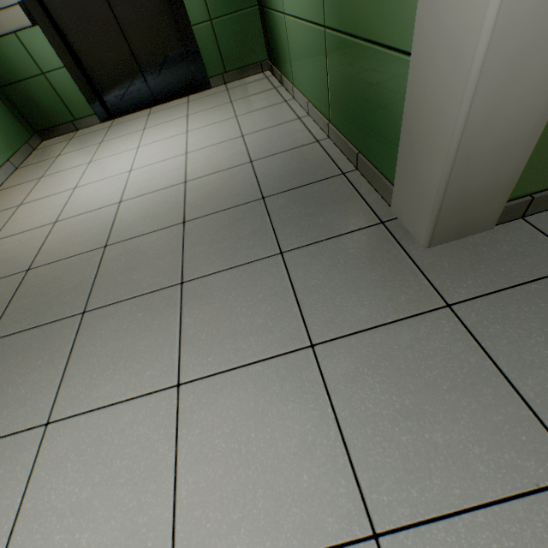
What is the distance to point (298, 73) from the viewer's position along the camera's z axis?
7.54 ft

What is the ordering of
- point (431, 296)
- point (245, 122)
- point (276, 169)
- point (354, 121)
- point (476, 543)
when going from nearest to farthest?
point (476, 543)
point (431, 296)
point (354, 121)
point (276, 169)
point (245, 122)

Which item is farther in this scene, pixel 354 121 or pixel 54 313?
pixel 354 121

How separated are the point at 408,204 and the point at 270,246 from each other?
64cm

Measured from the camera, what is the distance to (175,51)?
3.30 meters

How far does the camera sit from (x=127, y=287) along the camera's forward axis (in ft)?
4.55

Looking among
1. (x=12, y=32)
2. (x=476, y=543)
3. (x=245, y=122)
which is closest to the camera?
(x=476, y=543)

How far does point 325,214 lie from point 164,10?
11.2ft

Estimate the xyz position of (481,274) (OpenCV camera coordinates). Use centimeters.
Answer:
(77, 0, 102)

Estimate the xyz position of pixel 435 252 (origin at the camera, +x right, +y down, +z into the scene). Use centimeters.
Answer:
(66, -9, 113)

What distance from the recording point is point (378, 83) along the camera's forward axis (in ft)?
3.84

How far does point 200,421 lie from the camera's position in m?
0.89

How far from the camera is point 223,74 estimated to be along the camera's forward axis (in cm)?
345

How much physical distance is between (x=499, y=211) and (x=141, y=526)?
1.59 metres

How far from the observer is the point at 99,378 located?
42.2 inches

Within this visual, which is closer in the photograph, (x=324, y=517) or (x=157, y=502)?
(x=324, y=517)

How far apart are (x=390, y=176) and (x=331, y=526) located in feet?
4.32

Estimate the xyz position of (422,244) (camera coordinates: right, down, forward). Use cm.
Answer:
(62, -12, 115)

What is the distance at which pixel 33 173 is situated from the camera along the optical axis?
283 centimetres

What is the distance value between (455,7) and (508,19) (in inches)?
5.2

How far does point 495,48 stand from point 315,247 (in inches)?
32.6

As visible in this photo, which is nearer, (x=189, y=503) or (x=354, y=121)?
(x=189, y=503)

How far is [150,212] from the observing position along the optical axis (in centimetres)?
182
